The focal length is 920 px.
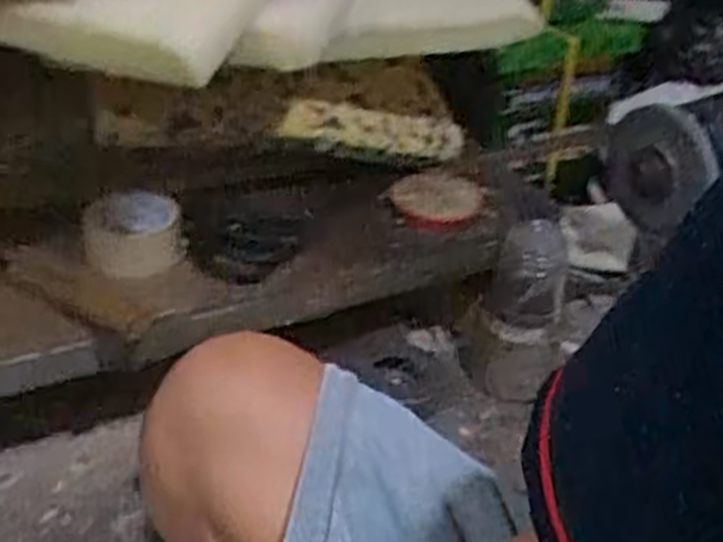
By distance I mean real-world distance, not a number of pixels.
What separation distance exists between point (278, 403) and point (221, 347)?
0.148 ft

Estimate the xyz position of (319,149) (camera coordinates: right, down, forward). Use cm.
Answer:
(-4.7, -13.6, 102.8)

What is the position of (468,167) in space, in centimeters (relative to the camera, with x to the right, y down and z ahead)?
(14.0, -13.5, 120.7)

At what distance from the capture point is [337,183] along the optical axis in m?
1.041

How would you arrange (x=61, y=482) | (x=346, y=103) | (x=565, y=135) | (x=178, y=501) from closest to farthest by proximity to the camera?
(x=178, y=501), (x=61, y=482), (x=346, y=103), (x=565, y=135)

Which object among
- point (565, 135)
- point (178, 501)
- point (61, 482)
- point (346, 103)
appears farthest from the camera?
point (565, 135)

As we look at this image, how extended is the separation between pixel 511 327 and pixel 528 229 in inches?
4.41

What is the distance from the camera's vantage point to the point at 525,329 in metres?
1.048

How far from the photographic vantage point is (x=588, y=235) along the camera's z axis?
4.350 feet

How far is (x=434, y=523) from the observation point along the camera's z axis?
0.472 metres

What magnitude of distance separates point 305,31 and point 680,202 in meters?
0.595

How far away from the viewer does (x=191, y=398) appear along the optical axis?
1.574ft

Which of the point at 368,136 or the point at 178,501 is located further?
the point at 368,136

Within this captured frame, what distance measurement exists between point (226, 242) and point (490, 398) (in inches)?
14.01

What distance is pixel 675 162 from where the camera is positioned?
1191mm

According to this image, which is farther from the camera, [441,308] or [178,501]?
[441,308]

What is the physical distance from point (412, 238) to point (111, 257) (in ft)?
1.072

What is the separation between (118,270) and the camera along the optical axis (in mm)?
935

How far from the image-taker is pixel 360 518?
0.461 meters

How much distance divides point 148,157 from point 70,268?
0.469ft

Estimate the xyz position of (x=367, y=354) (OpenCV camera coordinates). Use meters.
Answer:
(0.007, 0.100, 1.104)

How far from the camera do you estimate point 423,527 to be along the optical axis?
1.538 feet

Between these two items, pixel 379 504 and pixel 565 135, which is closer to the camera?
pixel 379 504
